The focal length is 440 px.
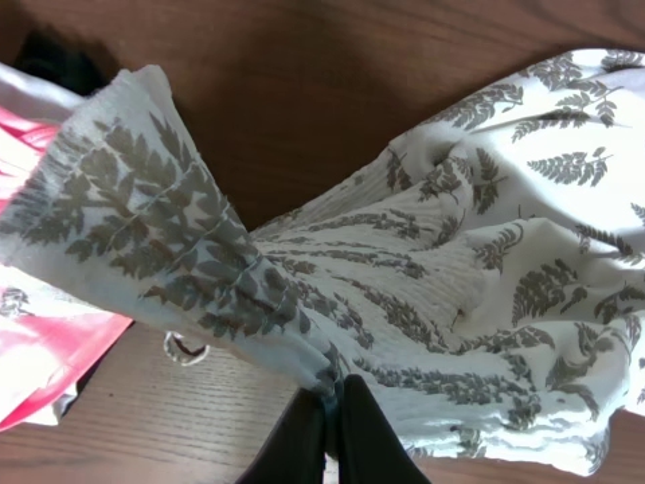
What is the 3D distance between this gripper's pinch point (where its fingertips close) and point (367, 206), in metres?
0.242

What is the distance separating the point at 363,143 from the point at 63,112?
8.41 inches

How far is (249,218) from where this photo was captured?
0.354 m

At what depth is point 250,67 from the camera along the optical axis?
34.9 cm

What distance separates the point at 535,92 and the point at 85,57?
344 mm

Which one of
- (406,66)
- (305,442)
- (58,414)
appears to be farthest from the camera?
(406,66)

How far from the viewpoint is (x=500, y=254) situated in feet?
1.046

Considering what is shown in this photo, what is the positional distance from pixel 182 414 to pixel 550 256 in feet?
1.046

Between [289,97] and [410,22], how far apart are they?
117mm

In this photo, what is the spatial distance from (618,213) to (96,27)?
443mm

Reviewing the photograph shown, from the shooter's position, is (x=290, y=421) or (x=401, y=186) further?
(x=401, y=186)

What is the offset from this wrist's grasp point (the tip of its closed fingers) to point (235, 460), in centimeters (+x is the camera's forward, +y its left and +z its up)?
(26.8, 7.2, -14.9)

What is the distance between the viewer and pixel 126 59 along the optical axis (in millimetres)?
341

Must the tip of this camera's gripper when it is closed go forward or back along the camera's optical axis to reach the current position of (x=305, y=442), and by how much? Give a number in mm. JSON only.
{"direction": "back", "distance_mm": 31}

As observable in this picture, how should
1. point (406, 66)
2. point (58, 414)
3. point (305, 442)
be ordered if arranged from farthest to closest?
point (406, 66) → point (58, 414) → point (305, 442)

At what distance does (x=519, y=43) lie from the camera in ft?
1.189

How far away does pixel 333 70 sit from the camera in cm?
35.4

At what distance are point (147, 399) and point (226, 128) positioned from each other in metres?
0.230

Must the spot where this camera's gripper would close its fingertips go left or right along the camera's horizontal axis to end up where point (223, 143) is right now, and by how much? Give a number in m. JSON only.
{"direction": "left", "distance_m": 0.079}

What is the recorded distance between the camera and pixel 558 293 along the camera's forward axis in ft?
1.061

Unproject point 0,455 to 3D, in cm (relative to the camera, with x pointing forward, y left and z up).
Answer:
(34.9, 25.9, -17.2)

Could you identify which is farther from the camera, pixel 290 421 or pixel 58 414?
pixel 58 414

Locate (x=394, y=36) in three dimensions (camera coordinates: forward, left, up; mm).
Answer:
(356, -59, 168)

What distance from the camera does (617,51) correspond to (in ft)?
1.170

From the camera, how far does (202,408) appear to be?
0.359 metres

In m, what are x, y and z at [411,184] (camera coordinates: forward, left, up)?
(0.339, -0.069, 0.044)
